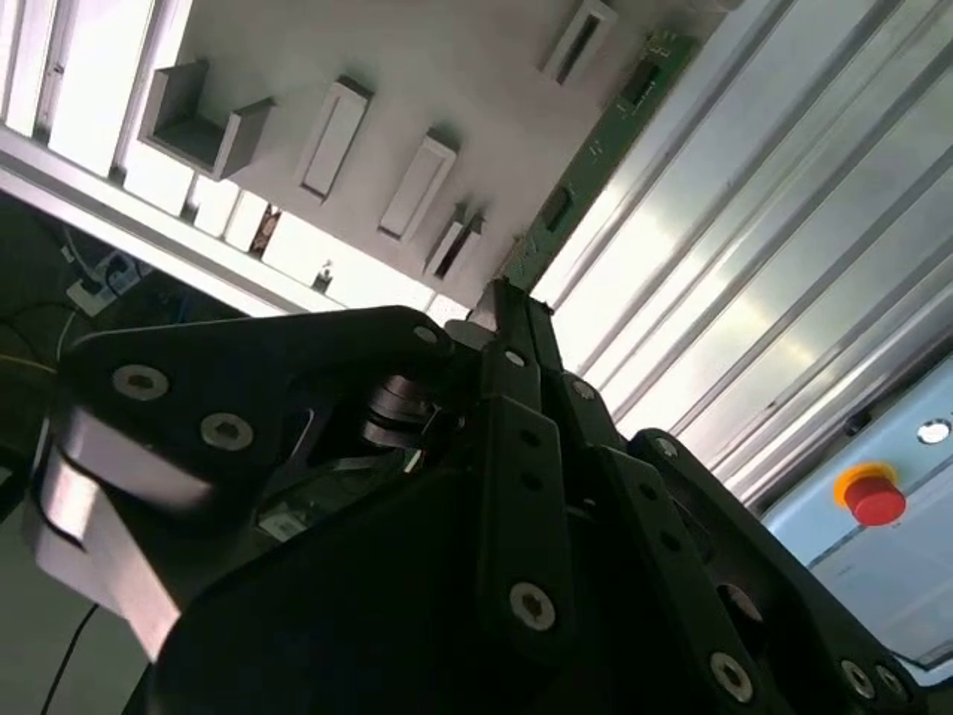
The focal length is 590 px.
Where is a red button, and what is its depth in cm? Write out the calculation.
Pixel: (874, 502)
Edges: (860, 478), (889, 521)
Size in the image = √((889 − 860)² + (521 − 478)²) = 52 px
True size ≈ 2.8 cm
Distance = focal length × true size ÷ size in the image = 590 × 2.8 ÷ 52 = 31.8 cm
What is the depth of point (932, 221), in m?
0.307
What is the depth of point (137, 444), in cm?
6.8
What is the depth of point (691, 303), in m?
0.336
